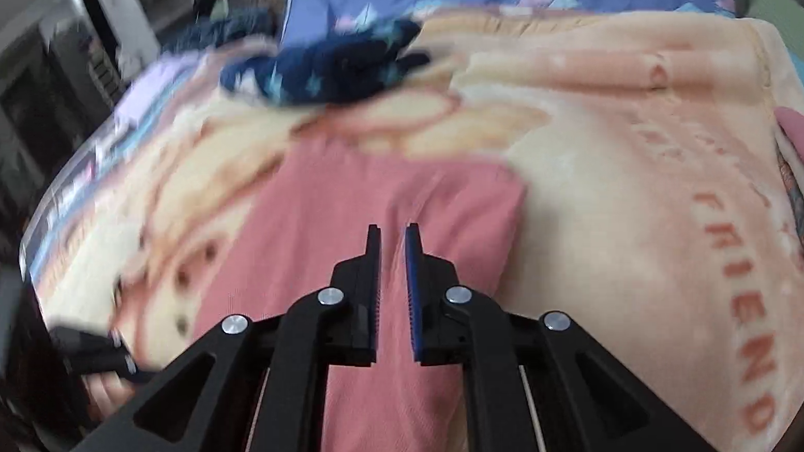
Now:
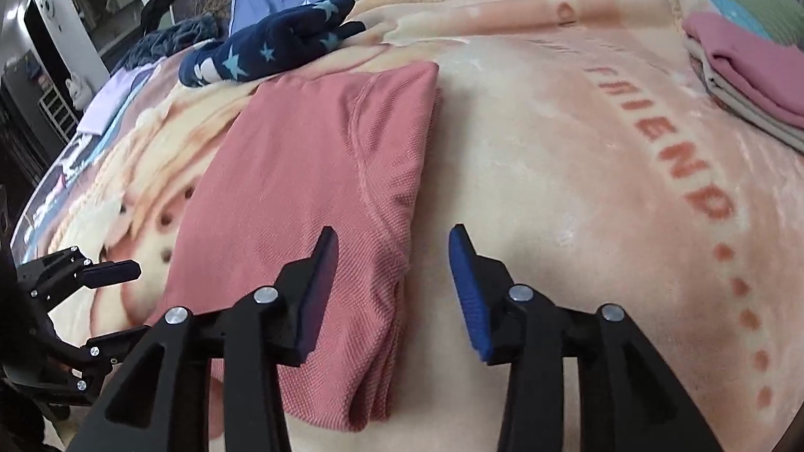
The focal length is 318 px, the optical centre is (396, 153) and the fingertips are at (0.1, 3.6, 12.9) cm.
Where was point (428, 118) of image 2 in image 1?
[504, 258]
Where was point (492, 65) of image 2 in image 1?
[580, 160]
